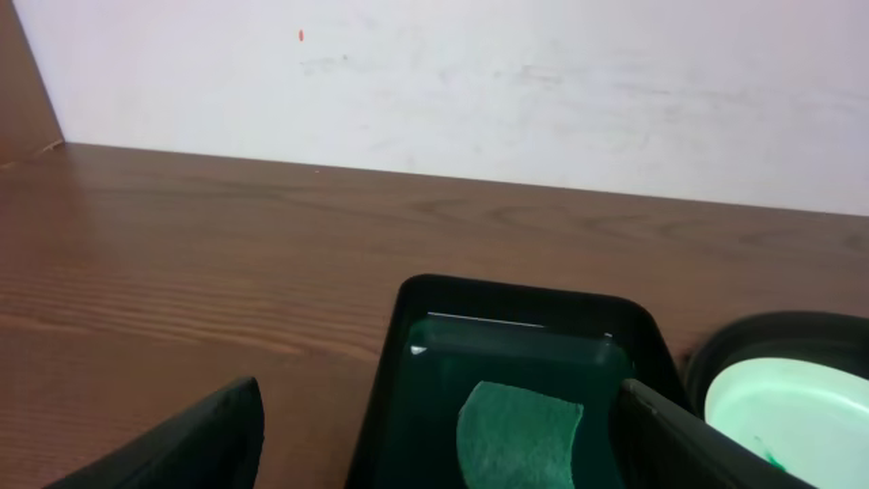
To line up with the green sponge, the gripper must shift right.
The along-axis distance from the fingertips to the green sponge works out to 11 cm.
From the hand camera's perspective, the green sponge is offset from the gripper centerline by 13 cm down.
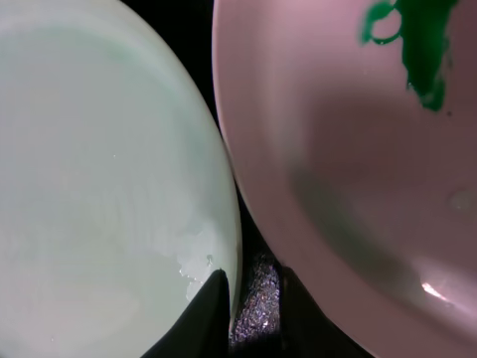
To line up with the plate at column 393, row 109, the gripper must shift right.
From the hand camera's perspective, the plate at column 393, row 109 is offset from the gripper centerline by 5 cm up.
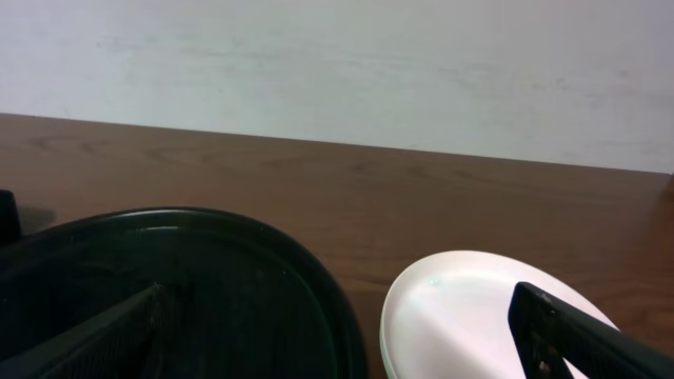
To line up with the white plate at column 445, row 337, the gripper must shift right.
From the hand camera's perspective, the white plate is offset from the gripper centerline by 16 cm down.
